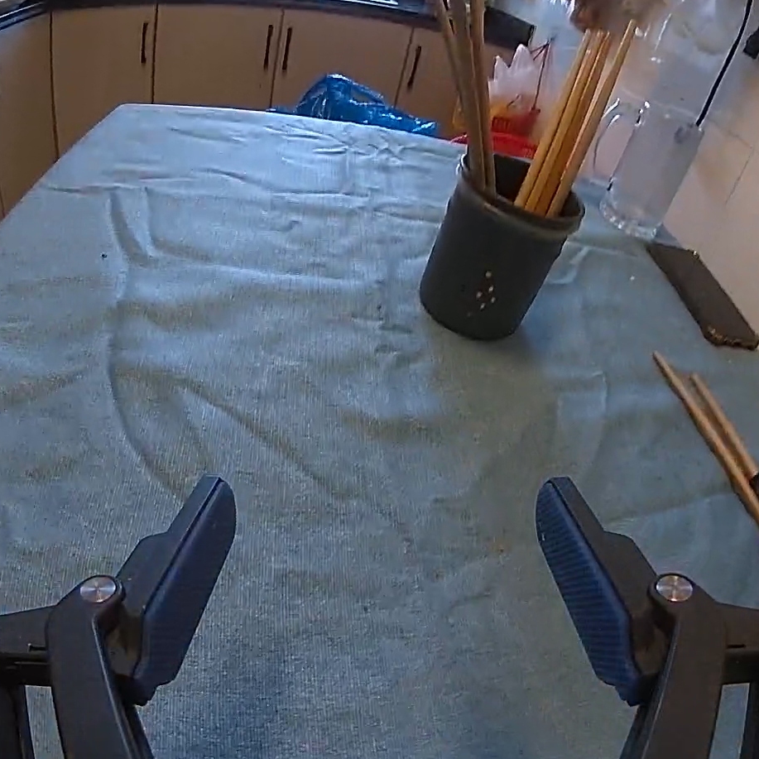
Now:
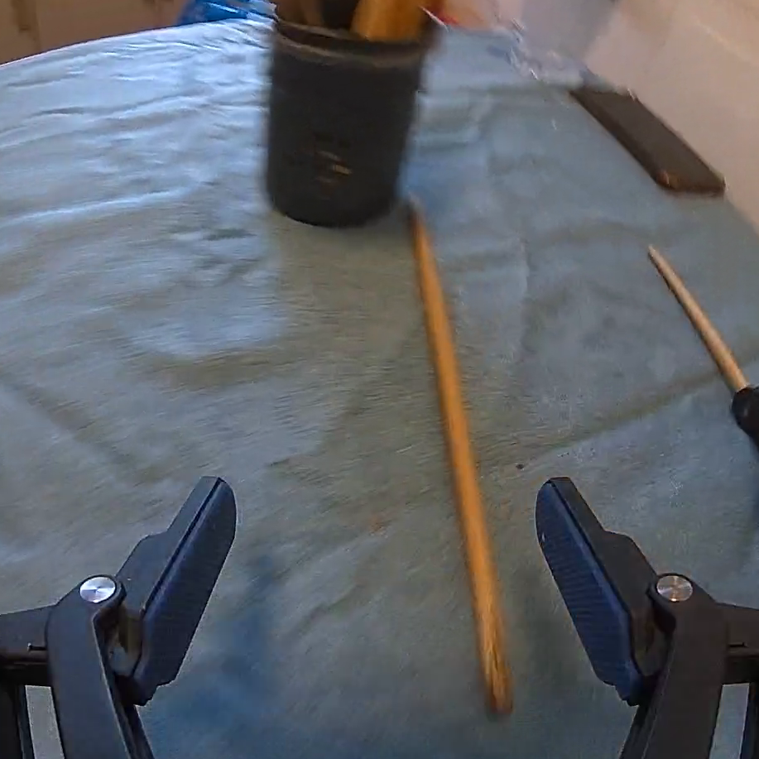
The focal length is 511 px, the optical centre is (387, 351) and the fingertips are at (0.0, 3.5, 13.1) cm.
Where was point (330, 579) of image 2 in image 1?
[468, 582]
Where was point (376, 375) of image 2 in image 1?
[503, 452]
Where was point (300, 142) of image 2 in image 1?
[470, 276]
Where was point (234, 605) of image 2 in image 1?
[403, 590]
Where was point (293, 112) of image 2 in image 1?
[467, 252]
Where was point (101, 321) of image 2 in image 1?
[299, 373]
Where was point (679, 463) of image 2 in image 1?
[697, 543]
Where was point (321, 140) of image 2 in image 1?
[486, 278]
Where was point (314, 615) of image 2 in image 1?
[457, 603]
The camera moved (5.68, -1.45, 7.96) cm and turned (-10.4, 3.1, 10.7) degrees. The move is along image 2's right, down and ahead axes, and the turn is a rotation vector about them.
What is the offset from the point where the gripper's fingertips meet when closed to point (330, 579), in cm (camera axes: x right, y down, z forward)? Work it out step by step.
Match in image 1: (468, 582)
Lens distortion: too large to triangulate
Estimated depth ~ 14.5 cm
Right of the camera ~ -1.8 cm
Down from the camera ~ 7.0 cm
Offset = (right, down, depth) - fingertips = (-1.8, 7.0, 14.5) - (0.0, 3.5, 13.1) = (-1.8, 3.5, 1.4) cm
Is that point where the fingertips would close? no
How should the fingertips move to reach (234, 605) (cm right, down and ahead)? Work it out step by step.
Match in image 1: (403, 590)
Lens distortion: too large to triangulate
Estimated depth ~ 13.4 cm
Right of the camera ~ -4.6 cm
Down from the camera ~ 7.6 cm
Offset = (right, down, depth) - fingertips = (-4.6, 7.6, 13.4) - (0.0, 3.5, 13.1) = (-4.6, 4.1, 0.3) cm
Is that point where the fingertips would close? no
